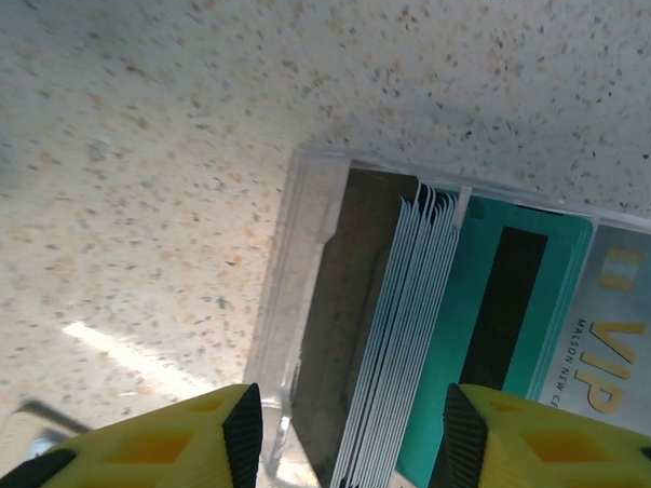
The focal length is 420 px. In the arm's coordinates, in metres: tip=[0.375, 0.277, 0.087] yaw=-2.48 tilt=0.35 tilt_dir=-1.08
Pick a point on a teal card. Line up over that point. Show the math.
Teal card: pixel (475, 309)
Where the gripper would land: (348, 370)
Error right in the picture ≈ 0.037 m
Error up in the picture ≈ 0.014 m
Picture right, in the arm's axes = (cos(yaw), sin(yaw)) = (cos(-2.48), sin(-2.48)) = (-0.789, -0.614)
Picture up, in the arm's axes = (-sin(yaw), cos(yaw)) = (0.614, -0.789)
Move = error right · picture right + error up · picture up = 0.037 · (-0.789, -0.614) + 0.014 · (0.614, -0.789) = (-0.021, -0.034) m
Target = tip + move = (0.375, 0.277) + (-0.021, -0.034) = (0.354, 0.243) m
Length of the move = √((-0.021)² + (-0.034)²) = 0.040 m
Lined up before moving (within 0.02 m)? 0.040 ≥ 0.02, so no
